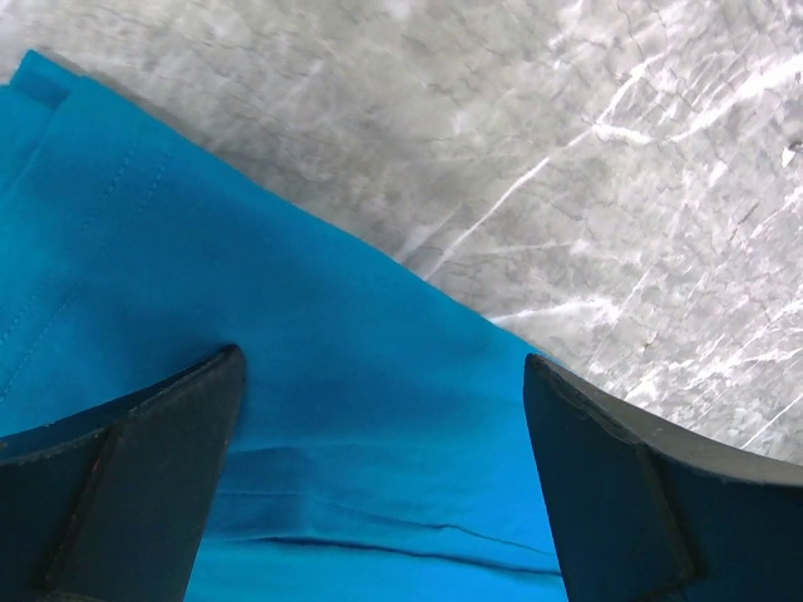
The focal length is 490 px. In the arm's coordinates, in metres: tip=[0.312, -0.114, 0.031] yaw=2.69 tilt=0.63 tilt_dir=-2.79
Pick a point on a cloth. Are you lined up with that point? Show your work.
Cloth: at (380, 479)
Going straight down, the gripper lands at: (358, 337)
Gap right in the picture ≈ 0.010 m
Gap up in the picture ≈ -0.073 m
Picture right, in the arm's axes = (cos(yaw), sin(yaw)) = (cos(2.69), sin(2.69)) = (-0.900, 0.436)
Picture up, in the arm's axes = (-sin(yaw), cos(yaw)) = (-0.436, -0.900)
Move = gap right · picture right + gap up · picture up = 0.010 · (-0.900, 0.436) + (-0.073) · (-0.436, -0.900) = (0.023, 0.070) m
Goal = tip + move = (0.312, -0.114) + (0.023, 0.070) = (0.335, -0.044) m
Distance to move = √(0.023² + 0.070²) = 0.074 m
Lined up (within 0.02 m)? 0.074 ≥ 0.02, so no
